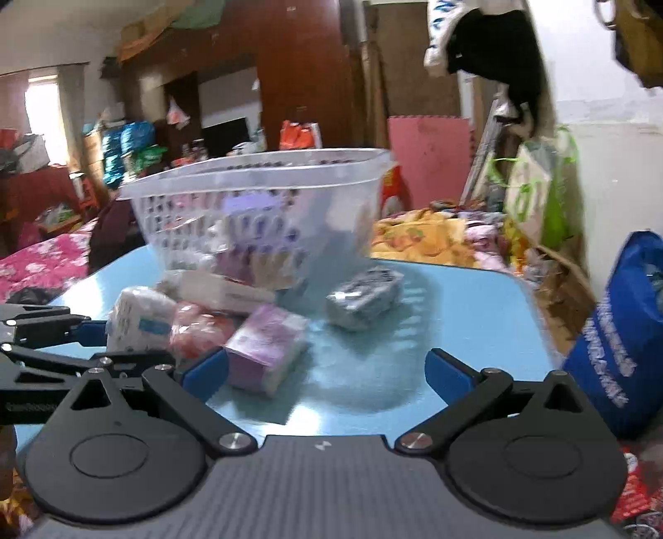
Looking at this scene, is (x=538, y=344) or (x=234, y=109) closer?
(x=538, y=344)

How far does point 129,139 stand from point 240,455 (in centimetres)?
345.7

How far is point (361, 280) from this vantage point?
263 mm

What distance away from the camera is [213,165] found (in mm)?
420

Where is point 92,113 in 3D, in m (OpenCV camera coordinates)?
(-2.857, -1.983, 2.530)

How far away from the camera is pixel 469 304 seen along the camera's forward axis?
0.27 meters

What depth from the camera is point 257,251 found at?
263 mm

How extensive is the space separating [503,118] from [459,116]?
1.55 meters

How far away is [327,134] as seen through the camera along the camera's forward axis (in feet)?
7.46

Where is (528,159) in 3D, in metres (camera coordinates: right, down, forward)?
(0.592, -0.347, 0.724)

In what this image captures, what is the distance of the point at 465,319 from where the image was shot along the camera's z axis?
248 millimetres

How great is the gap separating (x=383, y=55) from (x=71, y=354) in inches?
117.74

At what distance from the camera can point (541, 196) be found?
2.211ft

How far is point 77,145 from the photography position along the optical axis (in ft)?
8.17

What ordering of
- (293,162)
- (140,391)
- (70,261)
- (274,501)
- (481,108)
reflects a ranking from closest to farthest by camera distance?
1. (274,501)
2. (140,391)
3. (293,162)
4. (70,261)
5. (481,108)

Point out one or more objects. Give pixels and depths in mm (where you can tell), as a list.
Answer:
- blue bag (622, 331)
- grey packet (365, 299): 237 mm
- basket (257, 165)
- flat white box (224, 290): 207 mm
- purple box (264, 348): 186 mm

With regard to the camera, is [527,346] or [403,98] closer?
[527,346]

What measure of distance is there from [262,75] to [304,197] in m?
2.61
